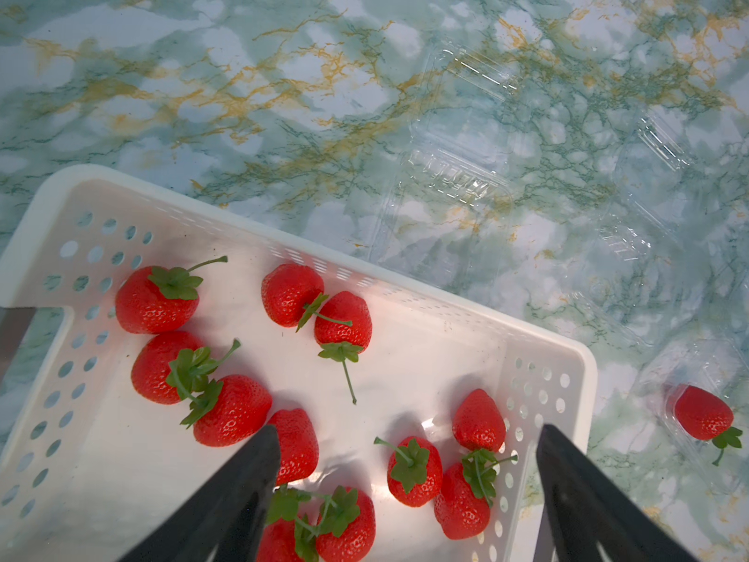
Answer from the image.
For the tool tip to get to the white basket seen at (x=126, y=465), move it 0.178 m left, 0.112 m down and 0.064 m forward.
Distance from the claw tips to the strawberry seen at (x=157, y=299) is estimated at 0.173 m.
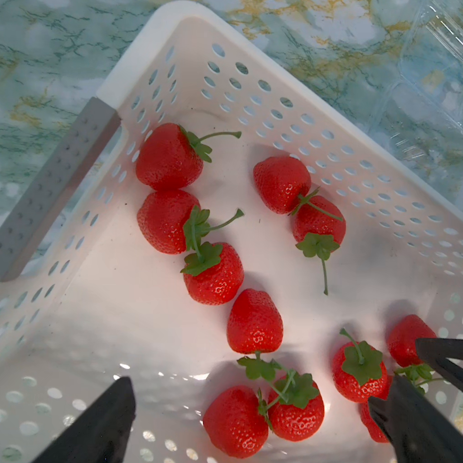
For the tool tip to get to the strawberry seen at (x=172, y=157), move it 0.051 m left, 0.036 m up and 0.125 m forward.
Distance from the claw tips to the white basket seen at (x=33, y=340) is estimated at 0.170 m.
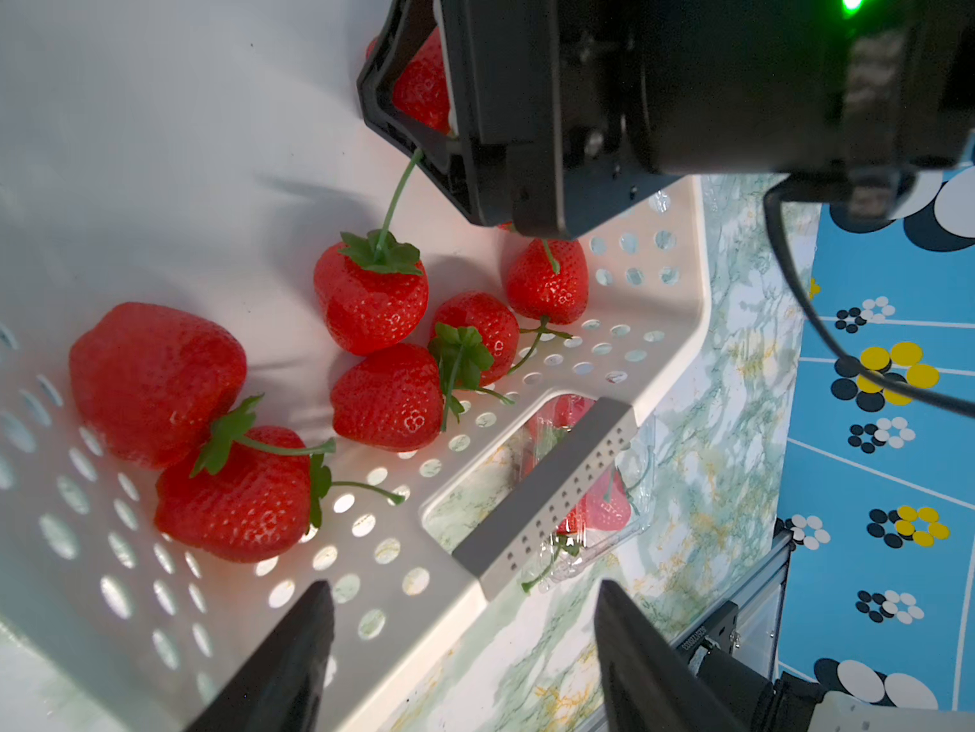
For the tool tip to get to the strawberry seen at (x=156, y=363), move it 0.081 m left, 0.035 m up and 0.041 m forward.
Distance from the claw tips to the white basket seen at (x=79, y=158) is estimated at 0.148 m.
